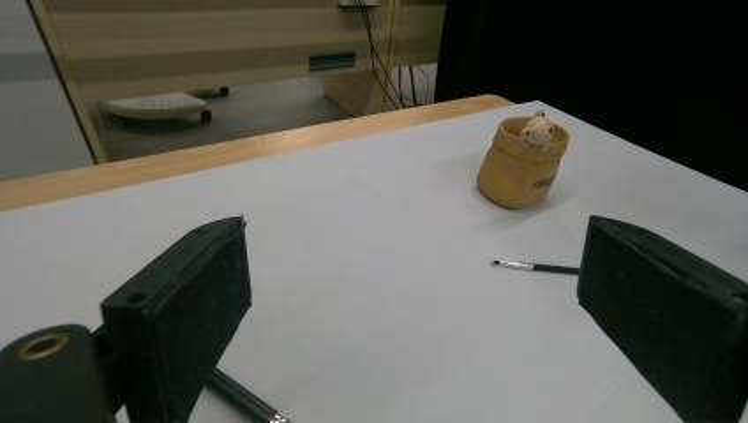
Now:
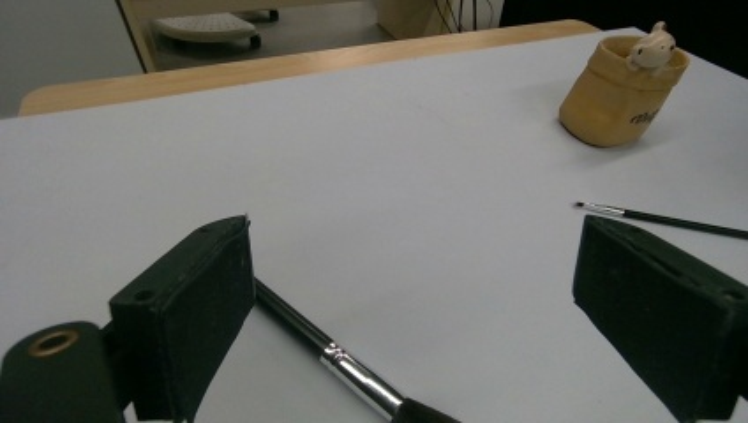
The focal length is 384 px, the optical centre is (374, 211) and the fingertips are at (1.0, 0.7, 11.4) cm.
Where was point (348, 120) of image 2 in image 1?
[291, 200]
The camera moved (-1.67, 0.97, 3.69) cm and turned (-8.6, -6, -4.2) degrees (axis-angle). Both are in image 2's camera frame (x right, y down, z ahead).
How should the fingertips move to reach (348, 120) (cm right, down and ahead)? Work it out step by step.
Match in image 1: (291, 200)
Lens distortion: small
Corrected for the turn = (291, 200) rotated by (8.6, 6, 4.2) degrees = (334, 138)
Parallax in y = 138 - 120 = 18 px
Pixels from centre = 138 - 211 = -73 px
Depth = (focal length * move down - pixels from centre * move ahead) / parallax = (384 * 0.97 - (-73) * 3.69) / 18 = (372.48 - (-269.37)) / 18 = 641.85 / 18 = 35.7 cm
Right of the camera = (x - centre x) * depth / focal length = (348 - 374) * 35.7 / 384 = -2.4 cm
Down from the camera = (y - centre y) * depth / focal length = (120 - 211) * 35.7 / 384 = -8.5 cm
Offset = (right, down, depth) - fingertips = (-2.4, -8.5, 35.7) - (1.0, 0.7, 11.4) = (-3.4, -9.2, 24.3) cm
Would closing now pinch that exact spot? no
